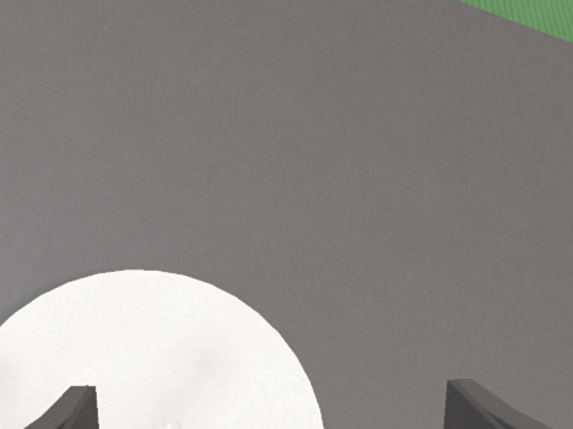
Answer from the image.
[request] How far do the fingertips need to slide left or right to match up with the plate @ (145, 386)?
[reply] 0.052 m left
[request] State the lateral offset of the spot at pixel (371, 164) with respect to the gripper tips.
[reply] 0.086 m right
[request] Need to align with the spot at pixel (239, 91): what's my horizontal and vertical correction?
[reply] 0.005 m left, 0.117 m up
[request] Tell me whether the jaws would still fall short of the spot at pixel (371, 164) once pushed 0.5 m along their axis. (Y/N)
[reply] N
[request] In the image, to point at the spot at pixel (371, 164), up or down for the end effector?
[reply] up
